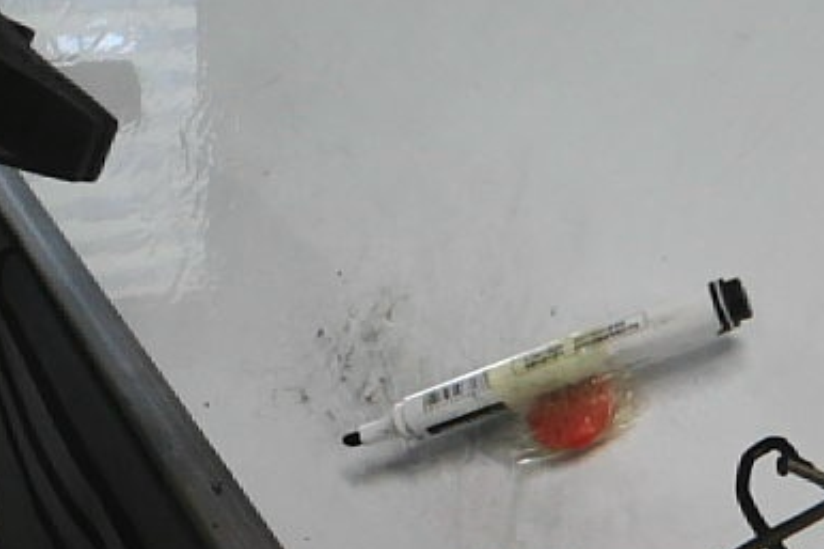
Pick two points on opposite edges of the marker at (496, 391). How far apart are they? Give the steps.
Physical size ≈ 13.5 cm
Endpoints: (351, 446), (745, 299)
Size in the image = sqrt((745 - 351)^2 + (446 - 299)^2) = 421 px
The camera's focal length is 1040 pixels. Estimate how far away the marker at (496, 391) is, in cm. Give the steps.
Distance from the camera = focal length * physical size / size in the image = 1040 * 13.5 / 421 = 33.3 cm
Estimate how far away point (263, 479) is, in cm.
37.6
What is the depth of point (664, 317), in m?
0.311
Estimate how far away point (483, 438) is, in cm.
34.2
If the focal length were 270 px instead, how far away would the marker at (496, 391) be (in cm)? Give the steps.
Distance from the camera = focal length * physical size / size in the image = 270 * 13.5 / 421 = 8.7 cm
